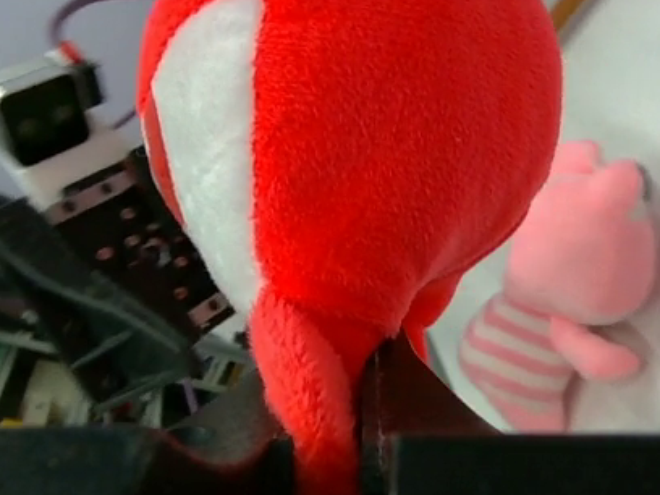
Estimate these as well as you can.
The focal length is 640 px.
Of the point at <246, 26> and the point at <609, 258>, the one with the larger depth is the point at <609, 258>.
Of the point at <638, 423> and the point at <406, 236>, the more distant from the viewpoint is the point at <638, 423>.
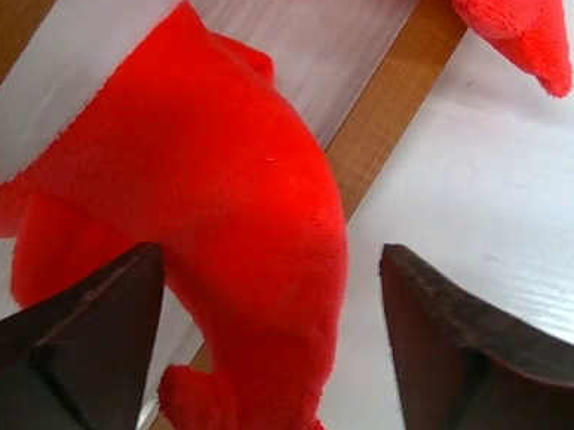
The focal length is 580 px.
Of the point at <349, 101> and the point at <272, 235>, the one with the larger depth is the point at <349, 101>.
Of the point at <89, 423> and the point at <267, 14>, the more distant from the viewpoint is the point at <267, 14>.
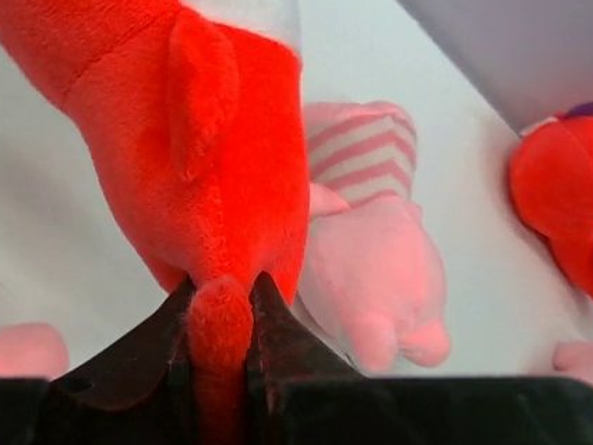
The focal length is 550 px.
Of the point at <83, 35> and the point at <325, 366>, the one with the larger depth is the point at <83, 35>.
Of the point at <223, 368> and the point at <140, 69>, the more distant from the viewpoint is the point at <140, 69>.
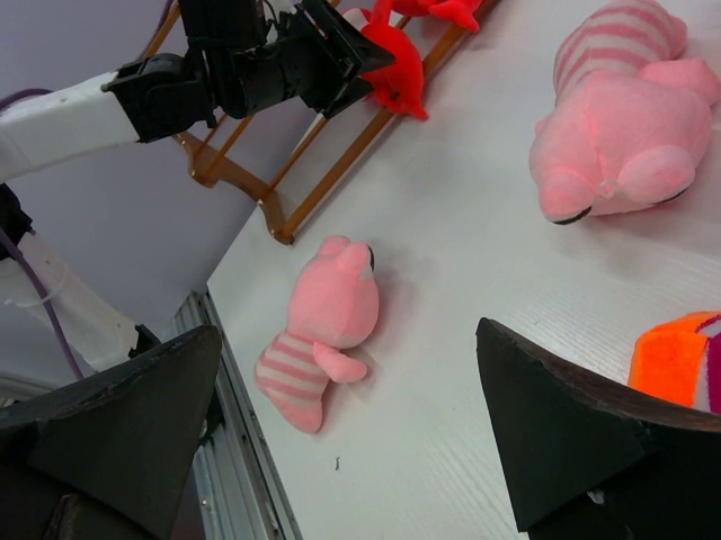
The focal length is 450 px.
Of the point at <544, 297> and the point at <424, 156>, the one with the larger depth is the point at <424, 156>.
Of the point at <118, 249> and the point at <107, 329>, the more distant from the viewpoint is the point at <118, 249>.
